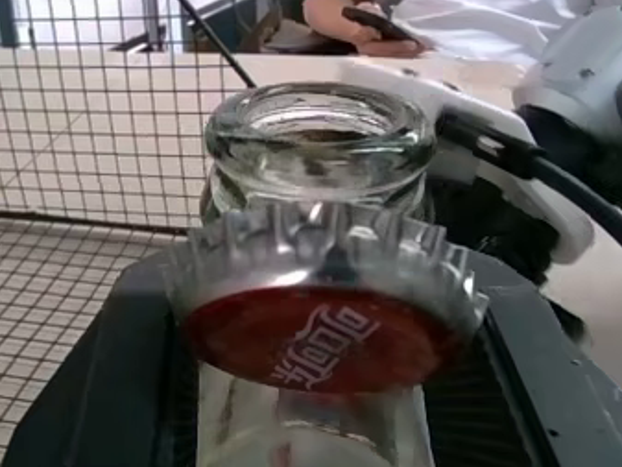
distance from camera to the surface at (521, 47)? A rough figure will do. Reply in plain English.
The camera is 110 cm from the surface at (521, 47).
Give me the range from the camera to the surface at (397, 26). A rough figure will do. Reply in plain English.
Close to 118 cm.
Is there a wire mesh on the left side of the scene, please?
Yes, there is a black wire mesh on the left side.
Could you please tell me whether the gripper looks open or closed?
The gripper appears to be open, with its dark jaws set apart on either side.
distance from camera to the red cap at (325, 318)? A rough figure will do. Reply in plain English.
I'd say 6 cm.
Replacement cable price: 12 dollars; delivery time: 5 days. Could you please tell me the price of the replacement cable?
The replacement cable costs 12 dollars.
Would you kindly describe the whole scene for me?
A clear glass bottle stands upright in the middle of the view, with a red and silver bottle cap in front of it. Dark gripper parts are on both sides, with a black wire mesh on the left and white equipment with a black cable on the right. In the background, a person's hand is near a dark object at the top of the view.
